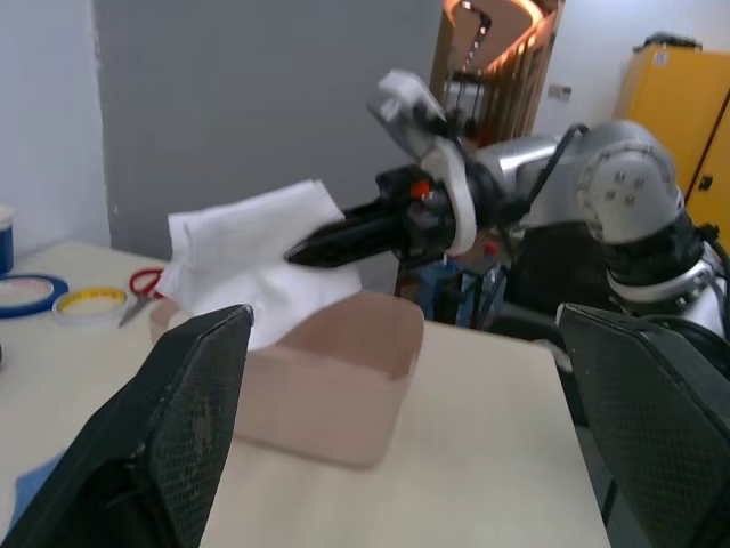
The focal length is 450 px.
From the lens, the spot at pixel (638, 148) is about 27.0 centimeters away.
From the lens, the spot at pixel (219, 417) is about 8.0 centimeters away.
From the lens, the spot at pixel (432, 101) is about 28.0 centimeters away.
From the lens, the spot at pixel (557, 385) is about 55.0 centimeters away.
